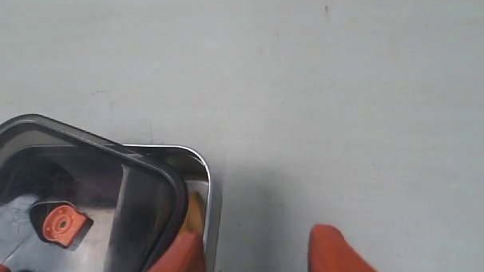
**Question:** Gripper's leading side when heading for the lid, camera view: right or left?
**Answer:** Left

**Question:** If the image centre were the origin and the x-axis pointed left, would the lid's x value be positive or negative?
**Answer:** Positive

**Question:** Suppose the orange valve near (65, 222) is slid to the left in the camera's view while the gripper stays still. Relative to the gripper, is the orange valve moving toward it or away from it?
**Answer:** Away from it

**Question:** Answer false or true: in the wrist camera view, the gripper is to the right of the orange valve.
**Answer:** True

